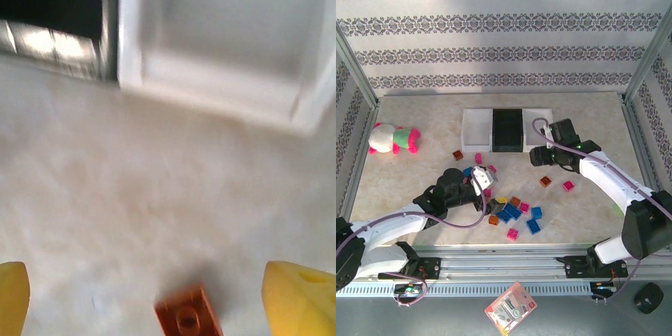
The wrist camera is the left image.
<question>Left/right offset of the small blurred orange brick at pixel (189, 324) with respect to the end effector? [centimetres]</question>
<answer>2.6 centimetres to the right</answer>
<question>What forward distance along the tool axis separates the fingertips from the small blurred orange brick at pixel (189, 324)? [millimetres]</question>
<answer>about 61 millimetres</answer>
